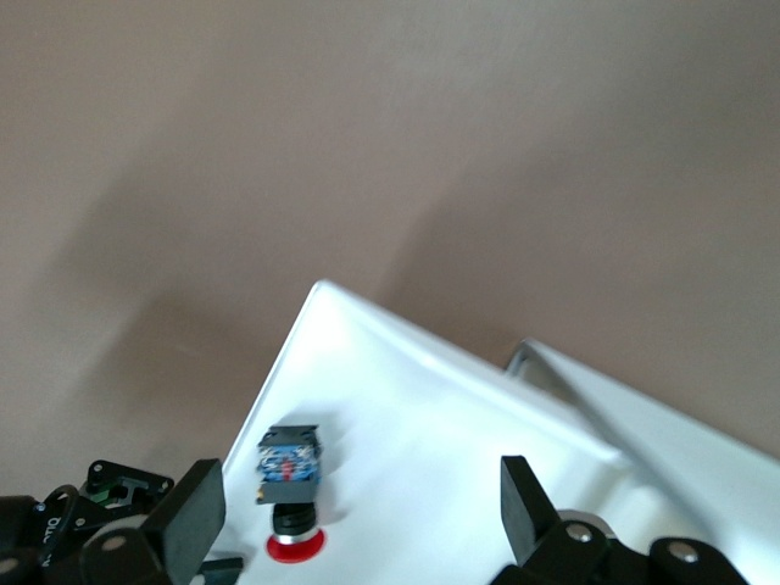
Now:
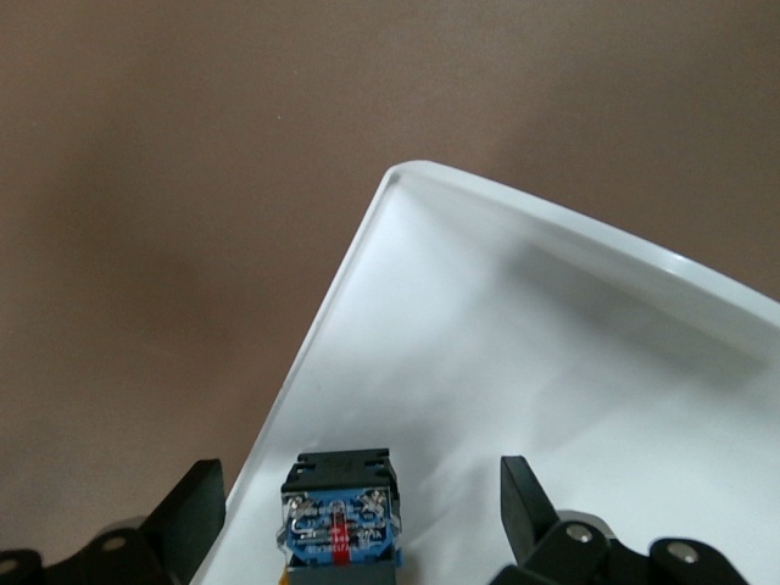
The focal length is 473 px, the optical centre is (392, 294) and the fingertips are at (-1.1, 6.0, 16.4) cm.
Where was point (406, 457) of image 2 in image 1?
[326, 430]
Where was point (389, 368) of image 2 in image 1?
[322, 382]
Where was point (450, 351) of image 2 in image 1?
[353, 378]
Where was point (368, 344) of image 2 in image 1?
[310, 369]
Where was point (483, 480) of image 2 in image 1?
[371, 442]
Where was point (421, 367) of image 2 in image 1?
[336, 384]
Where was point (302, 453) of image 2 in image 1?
[271, 426]
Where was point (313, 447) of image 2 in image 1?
[277, 423]
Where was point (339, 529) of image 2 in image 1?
[286, 464]
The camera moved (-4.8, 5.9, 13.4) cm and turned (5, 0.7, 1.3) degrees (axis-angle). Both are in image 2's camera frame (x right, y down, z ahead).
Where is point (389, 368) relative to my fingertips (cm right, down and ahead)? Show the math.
Match in image 1: (322, 382)
Lens distortion: small
Corrected for the turn = (322, 382) rotated by (-5, -0.7, -1.3) degrees = (317, 427)
Shift in x = 317 - 389 = -72 px
Pixels from centre = 317 - 392 = -75 px
Depth = (focal length * move right - pixels from centre * move ahead) / shift = (473 * (-4.8) - (-75) * 13.4) / (-72) = (-2270.4 - (-1005)) / (-72) = -1265.4 / (-72) = 17.6 cm
Right of the camera = (x - centre x) * depth / focal length = (389 - 392) * 17.6 / 473 = -0.1 cm
Down from the camera = (y - centre y) * depth / focal length = (368 - 294) * 17.6 / 473 = 2.8 cm
From the fingertips = (right, down, depth) - fingertips = (-0.1, 2.8, 17.6) - (-1.1, 6.0, 16.4) = (1.0, -3.2, 1.2) cm
Between the fingers? no
